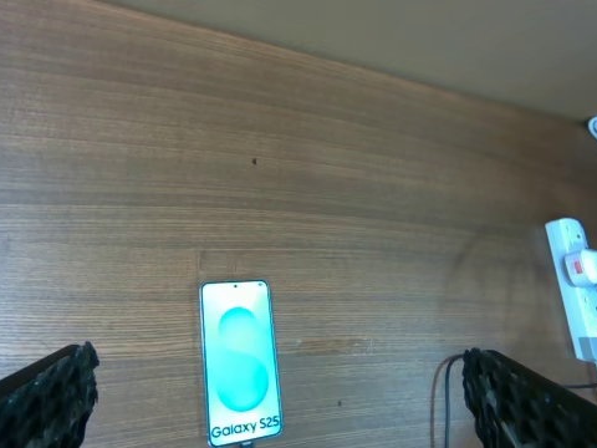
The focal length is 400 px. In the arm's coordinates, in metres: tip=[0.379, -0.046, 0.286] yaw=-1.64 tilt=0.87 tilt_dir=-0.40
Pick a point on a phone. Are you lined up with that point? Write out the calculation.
Phone: at (238, 327)
Where the gripper would land if lowered vertically: (164, 372)
Offset right in the image ≈ 0.063 m
Offset up in the image ≈ 0.040 m
Image right, in the arm's axes = (cos(yaw), sin(yaw)) = (cos(-1.64), sin(-1.64)) = (-0.069, -0.998)
Image up, in the arm's axes = (-sin(yaw), cos(yaw)) = (0.998, -0.069)
Move = offset right × image right + offset up × image up = 0.063 × (-0.069, -0.998) + 0.040 × (0.998, -0.069) = (0.036, -0.066) m
New position = tip + move = (0.379, -0.046) + (0.036, -0.066) = (0.415, -0.112) m
Distance to move = √(0.036² + (-0.066)²) = 0.075 m
Lined up (within 0.02 m)? 0.075 ≥ 0.02, so no
